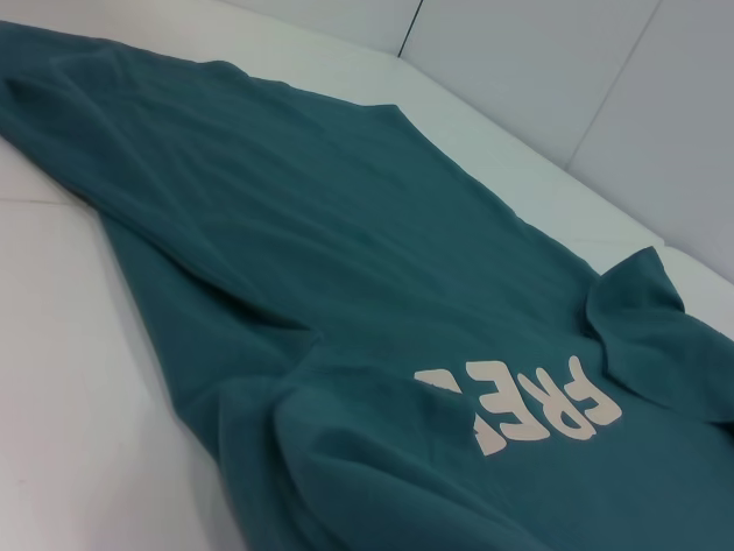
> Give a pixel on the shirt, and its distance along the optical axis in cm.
(286, 228), 47.4 centimetres
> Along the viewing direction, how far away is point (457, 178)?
approx. 73.1 centimetres
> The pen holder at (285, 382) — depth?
There isn't a pen holder in this view.
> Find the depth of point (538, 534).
approx. 31.3 centimetres
